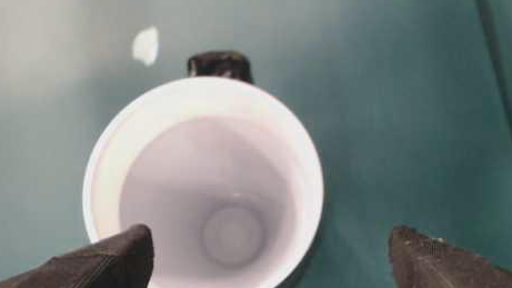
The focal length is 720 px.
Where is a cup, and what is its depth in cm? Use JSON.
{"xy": [203, 192], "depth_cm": 30.2}
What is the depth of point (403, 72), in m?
0.334
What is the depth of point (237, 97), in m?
0.248
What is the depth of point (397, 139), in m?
0.329
